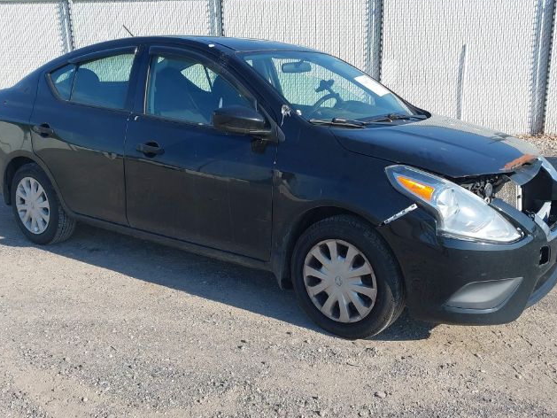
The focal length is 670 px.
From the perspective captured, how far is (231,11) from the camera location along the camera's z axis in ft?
39.1

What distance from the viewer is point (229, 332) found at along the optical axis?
13.4 ft

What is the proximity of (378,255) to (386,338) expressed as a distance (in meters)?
0.59

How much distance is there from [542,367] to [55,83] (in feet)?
13.9

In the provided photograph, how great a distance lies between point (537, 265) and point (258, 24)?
918 centimetres

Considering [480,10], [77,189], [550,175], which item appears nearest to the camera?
[550,175]

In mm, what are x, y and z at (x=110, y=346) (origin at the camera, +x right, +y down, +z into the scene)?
(-974, 798, 3923)

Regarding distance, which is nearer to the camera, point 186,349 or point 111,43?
point 186,349

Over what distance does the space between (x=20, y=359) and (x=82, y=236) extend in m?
2.34

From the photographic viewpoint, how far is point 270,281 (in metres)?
4.93

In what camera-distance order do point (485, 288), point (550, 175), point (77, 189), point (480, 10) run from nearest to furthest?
point (485, 288) → point (550, 175) → point (77, 189) → point (480, 10)

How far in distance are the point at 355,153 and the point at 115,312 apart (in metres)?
1.89

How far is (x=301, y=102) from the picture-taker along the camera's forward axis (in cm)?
438

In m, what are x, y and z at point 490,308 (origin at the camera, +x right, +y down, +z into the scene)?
(1.16, 0.54, 3.64)

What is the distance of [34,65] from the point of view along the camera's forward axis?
12.6m

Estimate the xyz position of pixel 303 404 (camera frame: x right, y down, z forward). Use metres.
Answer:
(0.12, 0.96, 3.31)

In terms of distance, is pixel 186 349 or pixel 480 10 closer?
pixel 186 349

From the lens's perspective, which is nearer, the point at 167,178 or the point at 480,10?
the point at 167,178

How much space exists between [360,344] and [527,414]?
102cm

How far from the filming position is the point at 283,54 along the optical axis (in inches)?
194

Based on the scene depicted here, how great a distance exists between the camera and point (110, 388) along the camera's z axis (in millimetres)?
3473

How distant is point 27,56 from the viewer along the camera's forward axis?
12.6 metres

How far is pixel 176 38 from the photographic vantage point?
4.86 metres
